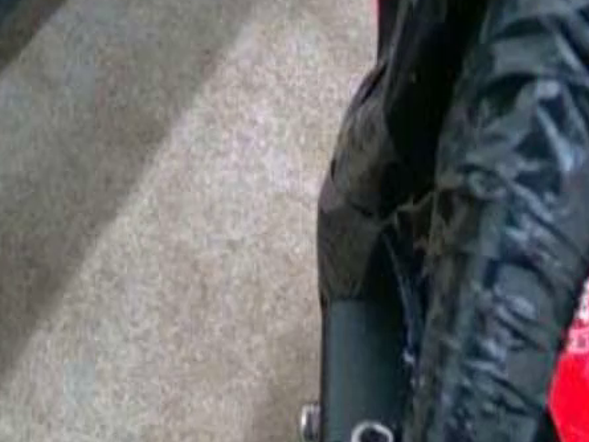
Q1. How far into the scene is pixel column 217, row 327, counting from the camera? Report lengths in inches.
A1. 22.6 inches.

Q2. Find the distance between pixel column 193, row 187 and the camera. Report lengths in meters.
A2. 0.647 meters.

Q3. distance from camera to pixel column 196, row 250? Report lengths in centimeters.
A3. 61.0 centimeters.

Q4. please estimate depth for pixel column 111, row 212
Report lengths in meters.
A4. 0.609 meters.

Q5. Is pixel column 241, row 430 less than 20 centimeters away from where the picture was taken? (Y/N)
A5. N.

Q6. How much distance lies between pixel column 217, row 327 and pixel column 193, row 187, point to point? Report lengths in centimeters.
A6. 12.3 centimeters.

